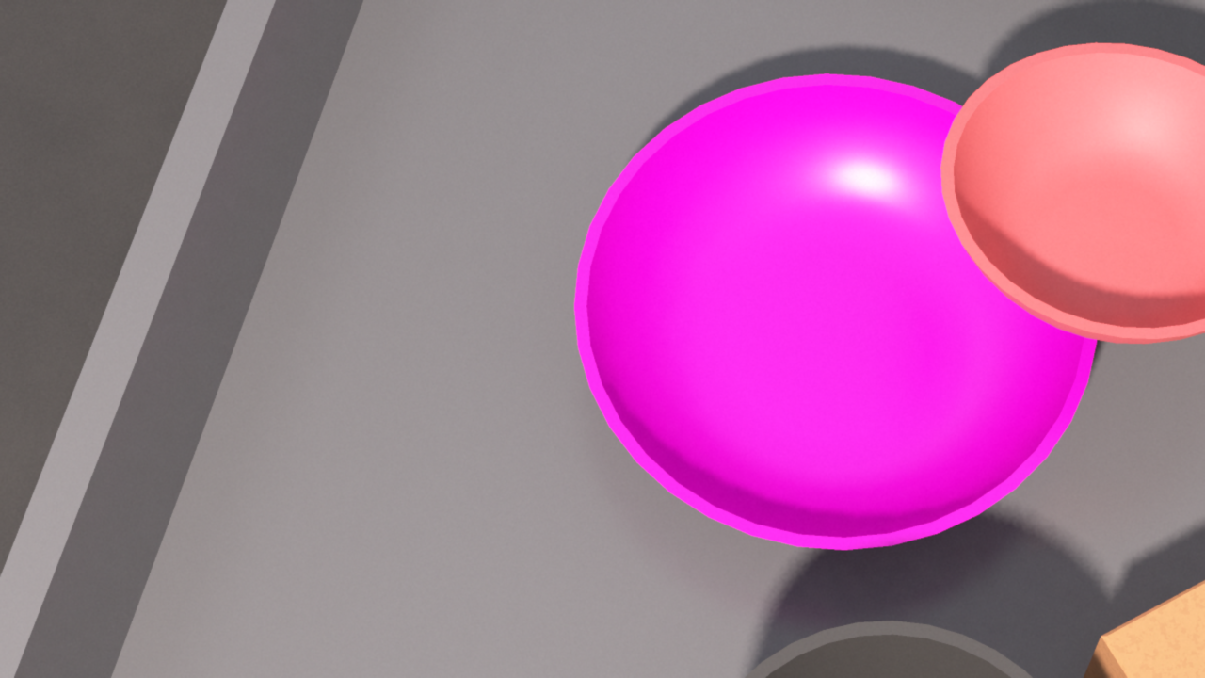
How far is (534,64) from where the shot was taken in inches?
29.92

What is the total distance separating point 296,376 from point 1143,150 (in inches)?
8.47

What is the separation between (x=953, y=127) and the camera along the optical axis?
0.689 meters

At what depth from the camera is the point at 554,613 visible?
699mm

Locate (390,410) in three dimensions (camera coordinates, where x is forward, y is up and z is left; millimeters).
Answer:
(722, -18, 52)

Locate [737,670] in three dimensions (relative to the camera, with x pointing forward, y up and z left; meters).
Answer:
(0.692, -0.079, -0.032)

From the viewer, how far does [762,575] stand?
0.702m

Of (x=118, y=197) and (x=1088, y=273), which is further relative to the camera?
(x=118, y=197)

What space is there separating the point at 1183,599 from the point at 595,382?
0.479ft

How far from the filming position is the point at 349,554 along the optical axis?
0.706 metres

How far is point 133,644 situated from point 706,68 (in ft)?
0.683

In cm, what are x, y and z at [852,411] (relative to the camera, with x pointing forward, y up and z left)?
(71.4, -1.8, -6.1)

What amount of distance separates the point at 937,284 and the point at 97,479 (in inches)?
8.52

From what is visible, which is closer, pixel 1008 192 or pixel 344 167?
pixel 1008 192

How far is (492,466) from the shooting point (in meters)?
0.715

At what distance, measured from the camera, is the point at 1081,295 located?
2.259 feet

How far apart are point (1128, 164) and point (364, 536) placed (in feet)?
0.676

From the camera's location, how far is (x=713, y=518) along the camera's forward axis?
2.225 feet

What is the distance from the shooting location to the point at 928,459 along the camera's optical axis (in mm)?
707

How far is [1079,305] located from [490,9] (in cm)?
18.0
